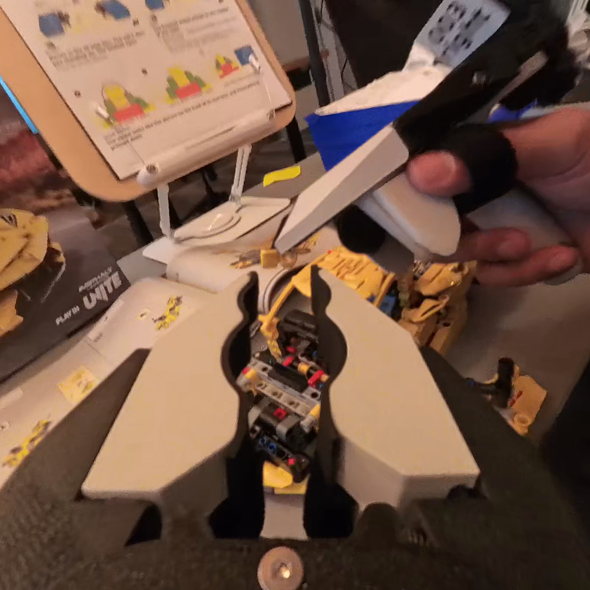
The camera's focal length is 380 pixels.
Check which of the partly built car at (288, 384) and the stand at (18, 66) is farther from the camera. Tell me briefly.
The more distant is the stand.

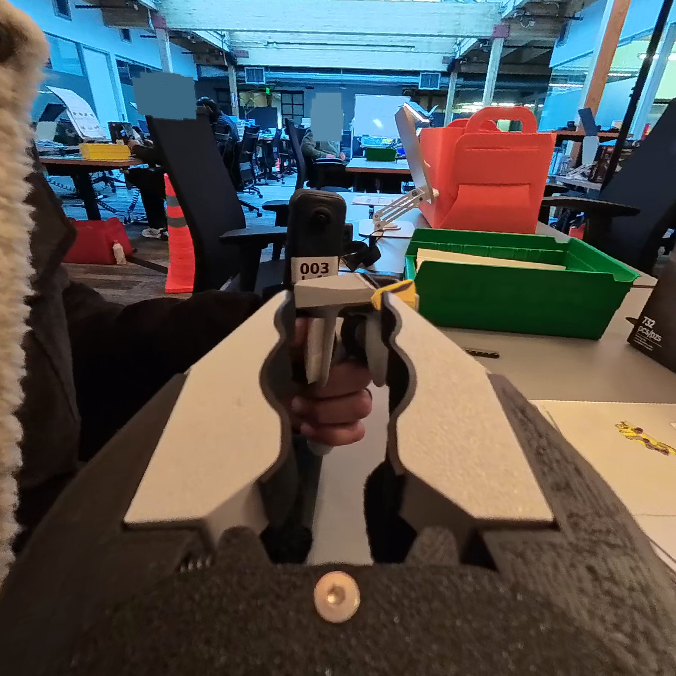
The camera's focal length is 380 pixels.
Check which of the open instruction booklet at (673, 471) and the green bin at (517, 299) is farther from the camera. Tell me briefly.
The more distant is the green bin.

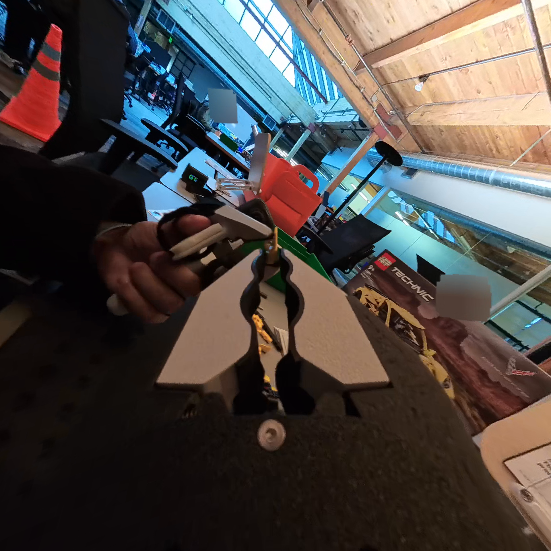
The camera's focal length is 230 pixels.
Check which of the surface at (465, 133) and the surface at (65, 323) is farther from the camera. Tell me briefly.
The more distant is the surface at (465, 133).

